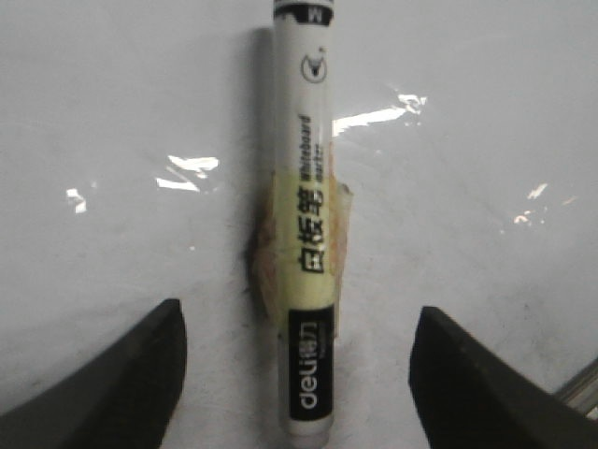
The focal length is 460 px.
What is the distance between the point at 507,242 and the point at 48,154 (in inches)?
6.29

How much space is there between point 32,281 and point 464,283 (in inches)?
5.49

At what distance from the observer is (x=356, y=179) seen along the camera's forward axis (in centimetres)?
14.5

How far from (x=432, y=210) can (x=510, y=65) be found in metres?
0.063

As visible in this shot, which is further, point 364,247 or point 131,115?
point 364,247

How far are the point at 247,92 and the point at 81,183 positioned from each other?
4.8 cm

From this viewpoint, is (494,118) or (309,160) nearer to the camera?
(309,160)

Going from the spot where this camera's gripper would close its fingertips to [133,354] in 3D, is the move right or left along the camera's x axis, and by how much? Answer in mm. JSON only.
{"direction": "left", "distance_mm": 30}

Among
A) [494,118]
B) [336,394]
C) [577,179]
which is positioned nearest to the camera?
[336,394]

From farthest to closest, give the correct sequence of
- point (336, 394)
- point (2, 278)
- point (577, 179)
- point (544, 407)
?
point (577, 179) → point (336, 394) → point (2, 278) → point (544, 407)

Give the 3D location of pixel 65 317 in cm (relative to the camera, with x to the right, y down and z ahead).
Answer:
(-5.5, 2.6, 11.0)

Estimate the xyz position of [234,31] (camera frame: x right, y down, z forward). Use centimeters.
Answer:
(-1.7, -4.6, 12.1)

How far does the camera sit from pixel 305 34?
0.358 feet

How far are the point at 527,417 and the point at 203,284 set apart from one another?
3.23 inches

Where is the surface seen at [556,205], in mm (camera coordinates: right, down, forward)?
(106, 0, 192)

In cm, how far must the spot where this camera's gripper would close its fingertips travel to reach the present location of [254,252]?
2.7

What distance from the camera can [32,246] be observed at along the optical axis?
10.5cm

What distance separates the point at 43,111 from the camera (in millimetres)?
103

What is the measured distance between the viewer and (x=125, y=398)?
7.8 cm

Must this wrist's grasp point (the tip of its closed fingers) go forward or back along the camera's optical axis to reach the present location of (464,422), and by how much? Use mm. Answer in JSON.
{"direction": "back", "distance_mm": 30}

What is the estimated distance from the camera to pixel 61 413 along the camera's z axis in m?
0.067

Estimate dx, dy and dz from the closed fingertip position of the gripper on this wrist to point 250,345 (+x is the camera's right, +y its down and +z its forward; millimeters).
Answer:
(-14, 7, 17)

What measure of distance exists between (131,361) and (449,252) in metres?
0.120

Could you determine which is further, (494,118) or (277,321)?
(494,118)

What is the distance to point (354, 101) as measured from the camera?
0.465 feet

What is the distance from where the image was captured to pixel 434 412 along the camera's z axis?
10.1 centimetres

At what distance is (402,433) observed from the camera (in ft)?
0.535
